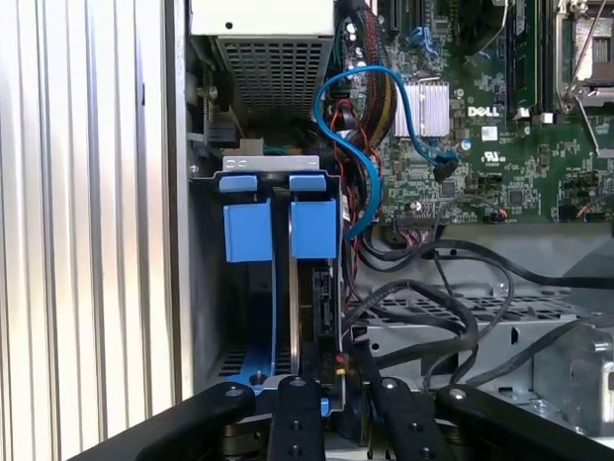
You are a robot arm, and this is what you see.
What's the depth to the glossy green circuit board seen at <501, 164> in inches? A rough figure will do. Answer: 13 inches.
does pixel <496, 125> sit further than 6 inches away from the lens Answer: Yes.
Distance from pixel <305, 209> to pixel <496, 125> in inches? A rough figure will do. Answer: 9 inches.
Say the depth of pixel <358, 282>. (in inches) A rough figure will do. Answer: 13 inches.
In this picture, how far from the camera is pixel <602, 118> in inches? A rough figure will do. Answer: 13 inches.
Given 3.3 inches, is pixel <216, 87> nearer the camera than that? Answer: No.
Could you estimate how much farther pixel <132, 222> is from the camera than pixel <305, 209> in inches? A rough figure will do. Answer: 6 inches.
does the camera sit more than 20 inches from pixel <416, 155> Answer: No.
